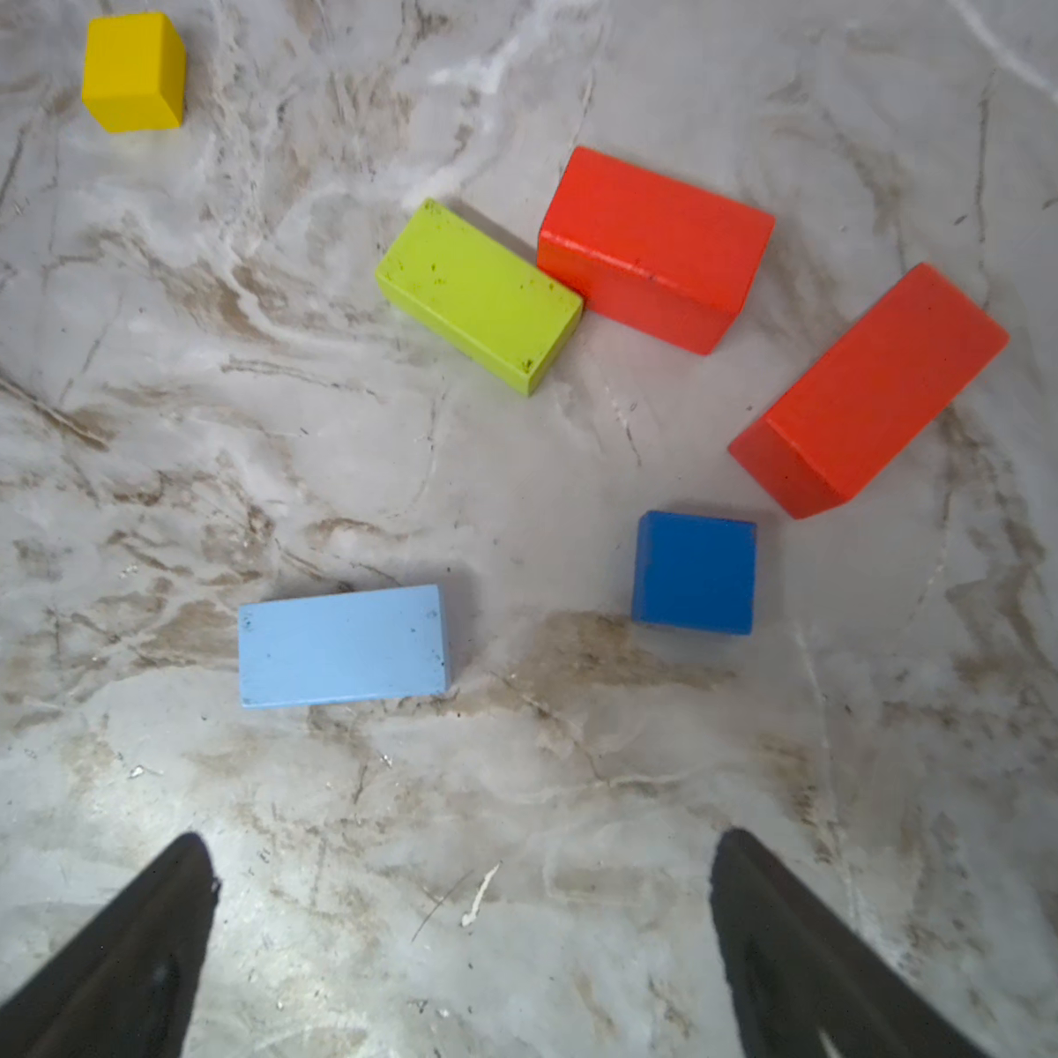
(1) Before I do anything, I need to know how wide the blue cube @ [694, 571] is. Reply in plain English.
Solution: Side to side, the width of the blue cube @ [694, 571] is about 0.033 m.
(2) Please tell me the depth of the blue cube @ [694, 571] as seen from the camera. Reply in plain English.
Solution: The camera is separated from the blue cube @ [694, 571] by 0.166 m.
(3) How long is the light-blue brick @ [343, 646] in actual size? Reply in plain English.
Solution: The longest measurement of the light-blue brick @ [343, 646] is around 0.061 m.
